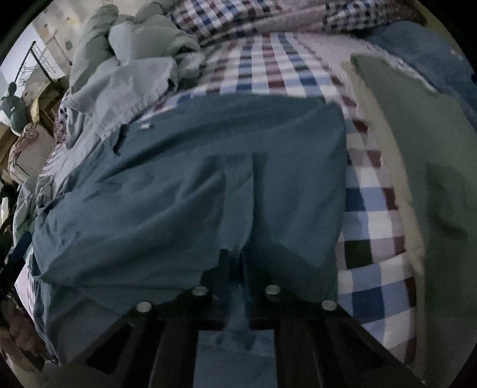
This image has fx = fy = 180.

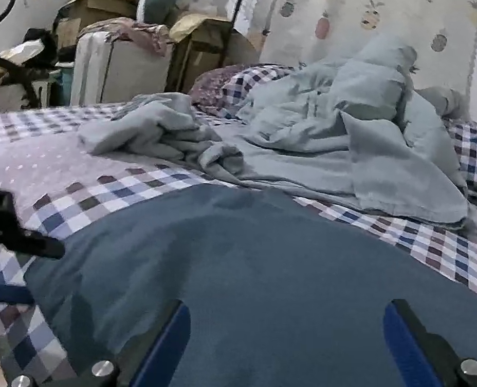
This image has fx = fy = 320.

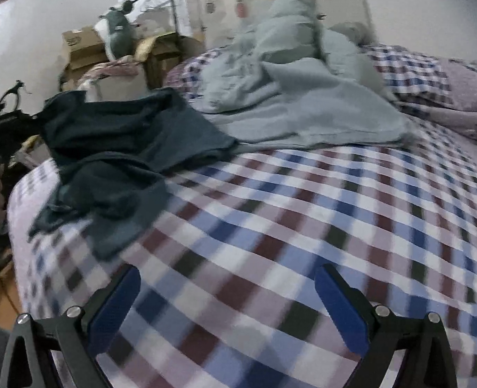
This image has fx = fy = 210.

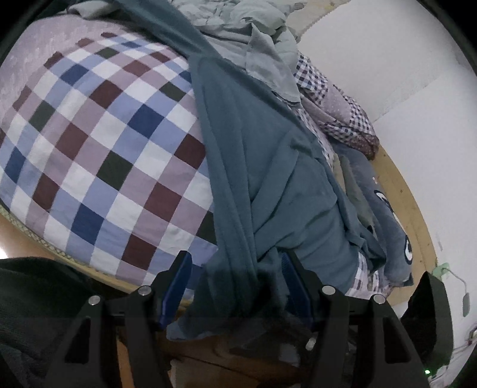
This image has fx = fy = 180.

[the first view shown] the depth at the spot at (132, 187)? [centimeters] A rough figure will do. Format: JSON {"answer_cm": 18}
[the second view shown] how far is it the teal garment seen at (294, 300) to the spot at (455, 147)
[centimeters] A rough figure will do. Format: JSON {"answer_cm": 82}
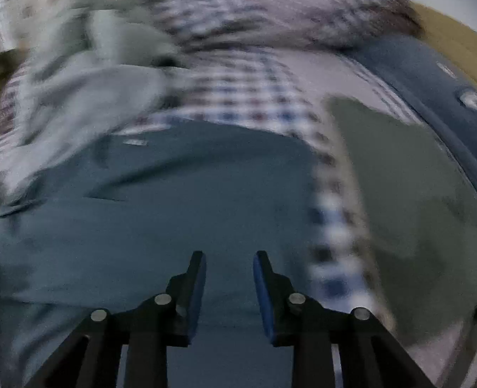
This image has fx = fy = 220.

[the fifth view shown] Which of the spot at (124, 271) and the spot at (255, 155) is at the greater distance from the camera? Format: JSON {"answer": "spot at (255, 155)"}
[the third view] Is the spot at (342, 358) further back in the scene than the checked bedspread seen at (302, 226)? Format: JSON {"answer": false}
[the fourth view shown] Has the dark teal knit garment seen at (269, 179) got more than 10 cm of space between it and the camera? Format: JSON {"answer": true}
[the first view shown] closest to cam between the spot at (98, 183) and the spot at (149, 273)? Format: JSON {"answer": "spot at (149, 273)"}
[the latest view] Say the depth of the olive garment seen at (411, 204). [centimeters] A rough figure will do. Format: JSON {"answer_cm": 19}
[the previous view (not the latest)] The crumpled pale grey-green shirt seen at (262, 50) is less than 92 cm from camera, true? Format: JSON {"answer": true}
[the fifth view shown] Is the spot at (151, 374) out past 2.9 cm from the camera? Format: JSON {"answer": true}
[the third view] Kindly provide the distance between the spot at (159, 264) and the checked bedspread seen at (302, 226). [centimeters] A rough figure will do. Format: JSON {"answer_cm": 14}
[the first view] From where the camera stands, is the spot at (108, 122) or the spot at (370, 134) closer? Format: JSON {"answer": "spot at (370, 134)"}
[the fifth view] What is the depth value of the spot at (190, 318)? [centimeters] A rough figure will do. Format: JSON {"answer_cm": 7}
